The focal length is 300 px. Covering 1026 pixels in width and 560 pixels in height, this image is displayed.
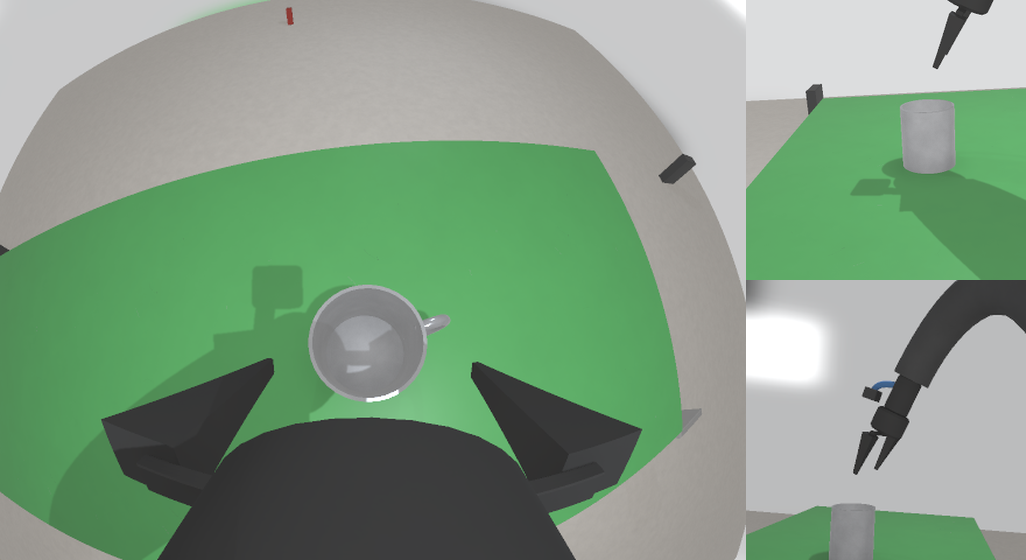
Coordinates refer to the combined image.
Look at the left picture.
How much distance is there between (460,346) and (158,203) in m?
0.485

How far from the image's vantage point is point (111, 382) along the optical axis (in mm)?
279

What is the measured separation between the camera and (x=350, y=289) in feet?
0.769

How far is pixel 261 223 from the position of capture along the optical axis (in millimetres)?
366

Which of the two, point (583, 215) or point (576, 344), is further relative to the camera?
point (583, 215)

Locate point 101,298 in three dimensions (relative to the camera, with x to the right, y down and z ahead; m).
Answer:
(-0.414, 0.027, 0.316)

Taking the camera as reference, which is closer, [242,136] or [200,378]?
[200,378]

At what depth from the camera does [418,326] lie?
23.2 centimetres

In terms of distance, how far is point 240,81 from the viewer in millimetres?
1784

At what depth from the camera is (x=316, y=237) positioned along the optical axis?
36.3cm

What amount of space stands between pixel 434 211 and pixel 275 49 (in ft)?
8.782

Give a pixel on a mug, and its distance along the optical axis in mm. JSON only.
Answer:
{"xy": [370, 342], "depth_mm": 320}

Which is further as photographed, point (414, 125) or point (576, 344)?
point (414, 125)

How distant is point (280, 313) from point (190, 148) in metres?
1.841

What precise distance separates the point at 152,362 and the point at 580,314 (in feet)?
1.911

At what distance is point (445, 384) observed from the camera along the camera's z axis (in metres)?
0.312

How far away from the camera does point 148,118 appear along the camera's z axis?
1663 millimetres

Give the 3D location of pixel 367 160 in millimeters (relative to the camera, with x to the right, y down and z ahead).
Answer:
(-8, -174, 409)
